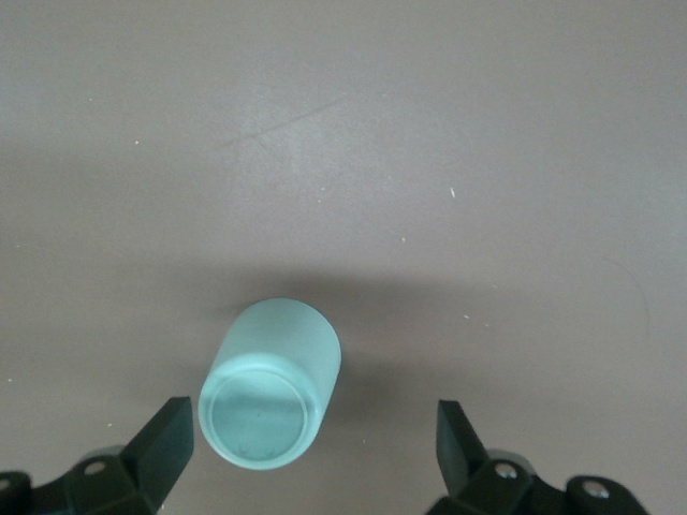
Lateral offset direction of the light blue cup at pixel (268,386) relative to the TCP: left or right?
left
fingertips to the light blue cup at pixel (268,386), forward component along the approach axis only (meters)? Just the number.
0.021
